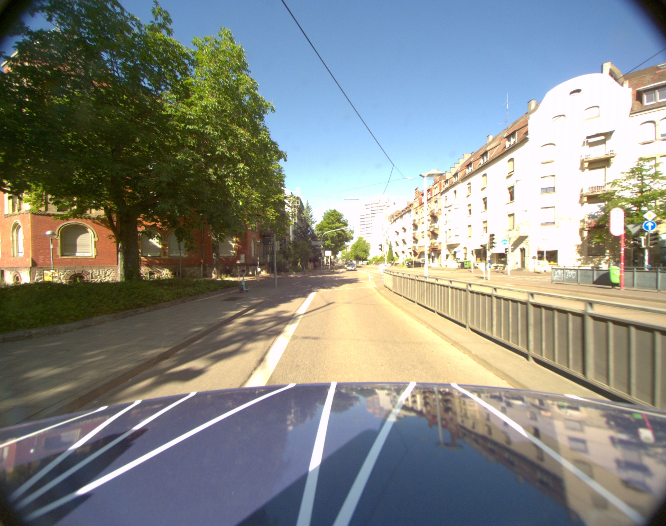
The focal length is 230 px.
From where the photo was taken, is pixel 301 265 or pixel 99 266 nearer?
pixel 99 266

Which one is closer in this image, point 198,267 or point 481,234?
point 198,267

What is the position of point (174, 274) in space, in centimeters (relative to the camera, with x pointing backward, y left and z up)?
(-2269, 1551, -91)

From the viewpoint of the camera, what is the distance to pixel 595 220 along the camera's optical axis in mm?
22659

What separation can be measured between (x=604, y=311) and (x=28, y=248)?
31427mm

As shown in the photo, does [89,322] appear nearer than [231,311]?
Yes

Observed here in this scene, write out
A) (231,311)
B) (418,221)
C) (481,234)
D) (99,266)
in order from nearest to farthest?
(231,311)
(99,266)
(481,234)
(418,221)

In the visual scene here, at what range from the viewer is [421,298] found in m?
6.87

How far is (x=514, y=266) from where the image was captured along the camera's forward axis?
94.8 ft

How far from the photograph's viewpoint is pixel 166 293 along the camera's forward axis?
9.08m

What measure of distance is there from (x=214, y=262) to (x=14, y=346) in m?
18.2

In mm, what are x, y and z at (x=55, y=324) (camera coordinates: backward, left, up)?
(-4853, 5775, -1223)

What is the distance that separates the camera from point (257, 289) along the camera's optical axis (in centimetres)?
1506

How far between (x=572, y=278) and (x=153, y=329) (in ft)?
58.6

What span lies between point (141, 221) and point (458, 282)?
57.1ft

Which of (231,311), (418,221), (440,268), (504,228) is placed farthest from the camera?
(418,221)

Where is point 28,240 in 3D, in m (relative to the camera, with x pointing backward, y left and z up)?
(-16.66, 21.79, 1.83)

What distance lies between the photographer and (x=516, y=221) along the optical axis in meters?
28.6

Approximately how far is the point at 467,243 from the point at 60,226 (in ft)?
156

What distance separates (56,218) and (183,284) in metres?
16.2

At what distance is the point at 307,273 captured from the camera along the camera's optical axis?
3015 cm

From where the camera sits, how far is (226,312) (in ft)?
25.7

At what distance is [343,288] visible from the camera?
48.3ft
